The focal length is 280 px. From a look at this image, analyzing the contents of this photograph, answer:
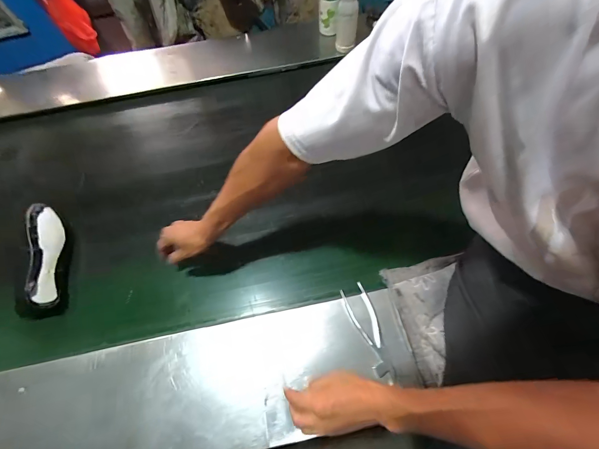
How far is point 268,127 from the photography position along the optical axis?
37.9cm

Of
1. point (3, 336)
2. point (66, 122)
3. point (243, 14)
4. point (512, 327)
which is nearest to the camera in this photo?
point (512, 327)

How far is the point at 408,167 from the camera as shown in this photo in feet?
1.97

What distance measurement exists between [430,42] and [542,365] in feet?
1.69

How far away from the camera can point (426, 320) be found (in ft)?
1.66

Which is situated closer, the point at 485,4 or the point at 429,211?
the point at 485,4

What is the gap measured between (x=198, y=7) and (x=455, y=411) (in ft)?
4.67

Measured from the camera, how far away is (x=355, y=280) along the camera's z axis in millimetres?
608

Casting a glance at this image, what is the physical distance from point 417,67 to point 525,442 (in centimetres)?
37.4

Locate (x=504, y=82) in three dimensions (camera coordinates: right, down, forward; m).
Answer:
(0.146, -0.101, 0.201)

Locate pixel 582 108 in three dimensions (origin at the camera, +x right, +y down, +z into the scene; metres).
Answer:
(0.194, -0.079, 0.192)

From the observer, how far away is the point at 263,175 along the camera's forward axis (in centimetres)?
41.8

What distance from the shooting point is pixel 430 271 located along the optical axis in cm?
56.6

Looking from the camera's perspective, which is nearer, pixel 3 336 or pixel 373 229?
pixel 373 229

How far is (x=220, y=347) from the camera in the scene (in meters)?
0.56

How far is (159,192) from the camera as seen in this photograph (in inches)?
31.01

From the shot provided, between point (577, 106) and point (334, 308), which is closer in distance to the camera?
point (577, 106)

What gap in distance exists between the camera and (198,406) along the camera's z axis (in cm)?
51.4

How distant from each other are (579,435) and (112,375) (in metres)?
0.67

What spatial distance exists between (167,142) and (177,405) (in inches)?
26.51

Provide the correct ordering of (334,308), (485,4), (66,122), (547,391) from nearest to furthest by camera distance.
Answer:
(485,4) < (547,391) < (334,308) < (66,122)

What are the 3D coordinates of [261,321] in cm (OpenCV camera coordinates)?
(-7.7, 19.6, 56.9)

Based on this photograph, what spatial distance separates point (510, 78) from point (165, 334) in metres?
0.65
